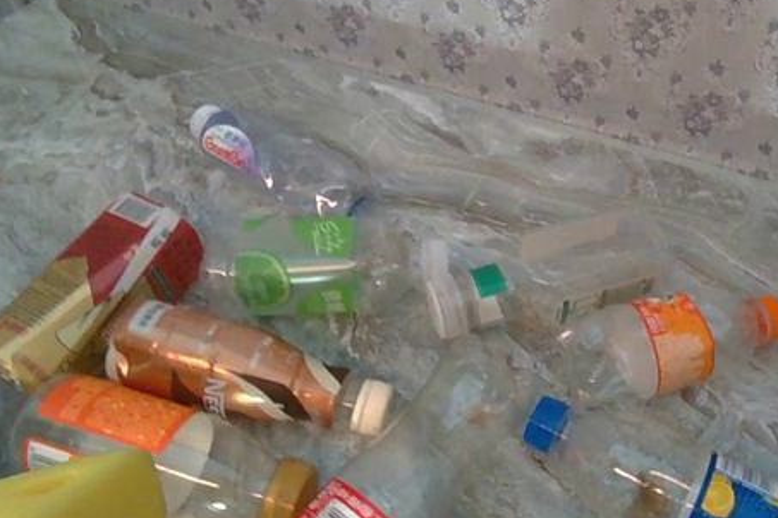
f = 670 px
<question>Say whether the red carton-like pack appears up or down from the loose blue cap at (547, 422) in the image.</question>
<answer>up</answer>
<question>In this wrist-camera shot, is the red carton-like pack to the right or the left of the loose blue cap at (547, 422)?</question>
<answer>left</answer>
<question>If the gripper moves 10 cm forward, will its fingertips undershoot the loose blue cap at (547, 422)? Yes or no?</question>
<answer>yes</answer>
